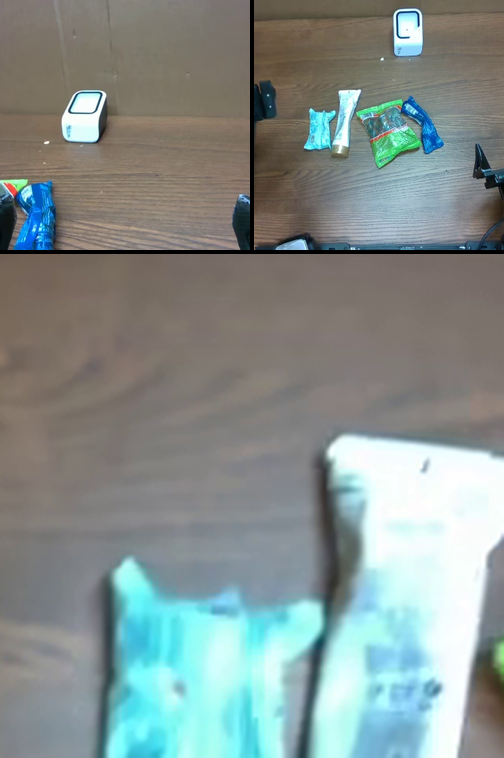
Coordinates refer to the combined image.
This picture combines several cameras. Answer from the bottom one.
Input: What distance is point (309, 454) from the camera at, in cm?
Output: 45.8 cm.
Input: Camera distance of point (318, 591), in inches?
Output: 17.5 in.
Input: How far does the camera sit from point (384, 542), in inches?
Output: 16.4 in.
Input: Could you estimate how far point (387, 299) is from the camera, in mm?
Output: 486 mm.
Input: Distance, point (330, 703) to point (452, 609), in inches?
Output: 2.3 in.
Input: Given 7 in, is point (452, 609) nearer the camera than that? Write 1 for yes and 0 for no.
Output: 0
